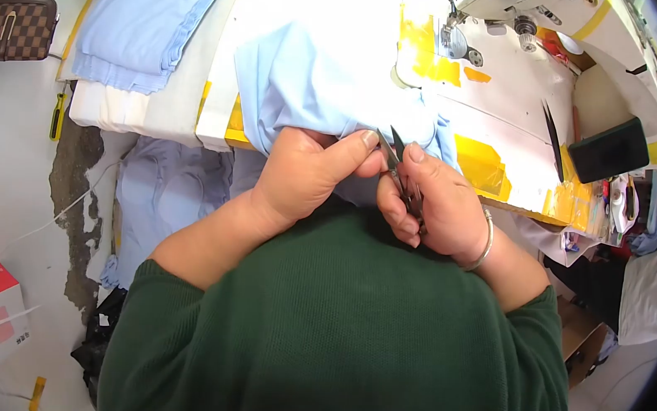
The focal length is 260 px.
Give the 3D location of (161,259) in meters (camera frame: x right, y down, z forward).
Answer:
(-0.186, 0.065, 0.239)

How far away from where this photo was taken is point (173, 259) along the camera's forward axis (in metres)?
0.23

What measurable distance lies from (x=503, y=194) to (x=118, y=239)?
2.993 feet

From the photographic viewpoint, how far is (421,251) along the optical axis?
0.733 ft

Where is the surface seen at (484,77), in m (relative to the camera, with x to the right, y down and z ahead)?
(0.213, -0.163, 0.261)

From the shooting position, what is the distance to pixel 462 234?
0.587 ft

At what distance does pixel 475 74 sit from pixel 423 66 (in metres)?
0.08

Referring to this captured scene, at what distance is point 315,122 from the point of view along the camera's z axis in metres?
0.18

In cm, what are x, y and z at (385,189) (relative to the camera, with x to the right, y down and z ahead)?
(4.7, -1.3, 20.8)

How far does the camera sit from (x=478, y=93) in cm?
26.3

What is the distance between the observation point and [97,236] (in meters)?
0.51

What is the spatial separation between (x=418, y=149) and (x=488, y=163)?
0.540ft

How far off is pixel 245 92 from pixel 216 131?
5.5cm

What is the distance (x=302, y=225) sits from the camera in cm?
24.8

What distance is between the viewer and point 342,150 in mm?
184

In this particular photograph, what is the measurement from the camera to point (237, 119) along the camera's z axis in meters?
0.26
